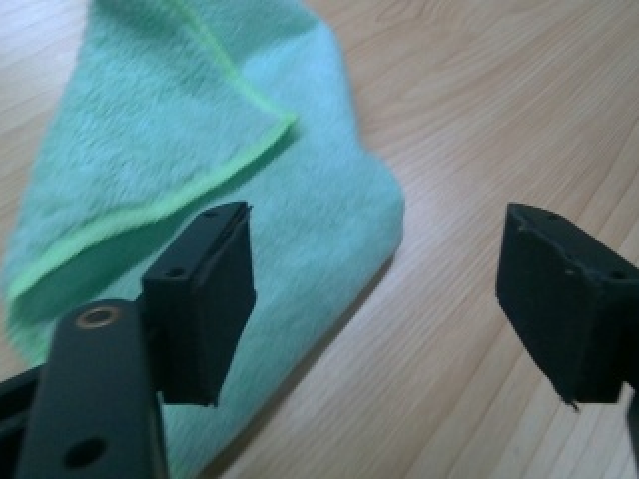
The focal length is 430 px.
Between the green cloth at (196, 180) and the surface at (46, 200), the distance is 0.050 metres.
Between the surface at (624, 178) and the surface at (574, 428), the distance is 0.128 metres.
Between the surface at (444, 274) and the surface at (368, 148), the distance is 0.068 metres.
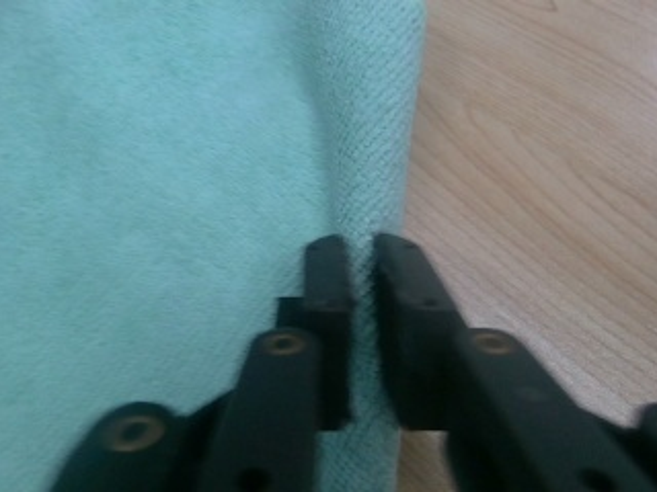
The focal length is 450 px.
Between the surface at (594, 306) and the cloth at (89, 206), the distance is 0.132 metres.
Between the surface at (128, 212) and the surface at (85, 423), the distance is 0.051 metres.
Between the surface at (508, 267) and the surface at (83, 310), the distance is 0.105 metres.
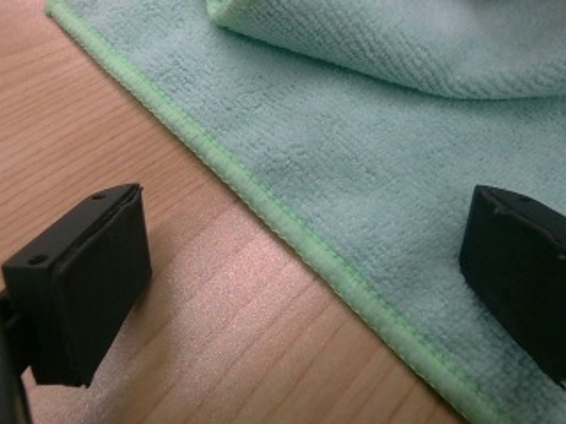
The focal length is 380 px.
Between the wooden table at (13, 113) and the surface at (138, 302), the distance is 0.076 metres.
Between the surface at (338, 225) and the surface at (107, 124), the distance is 0.077 metres.
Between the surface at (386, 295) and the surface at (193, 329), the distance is 0.048 metres.
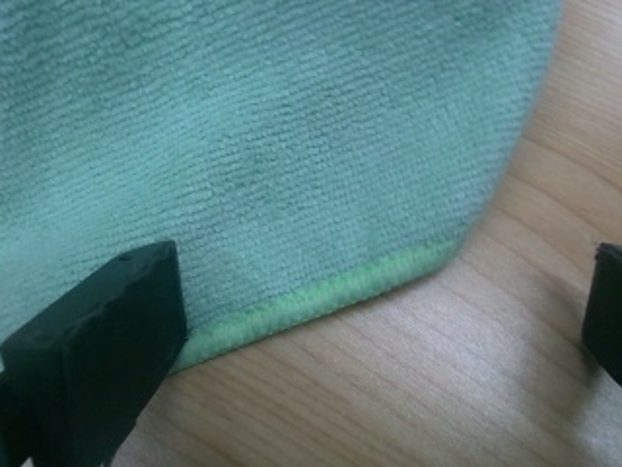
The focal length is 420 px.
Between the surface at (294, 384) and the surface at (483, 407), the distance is 0.042 metres.
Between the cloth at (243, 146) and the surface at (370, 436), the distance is 0.069 metres.
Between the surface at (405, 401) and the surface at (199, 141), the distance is 0.074 metres.
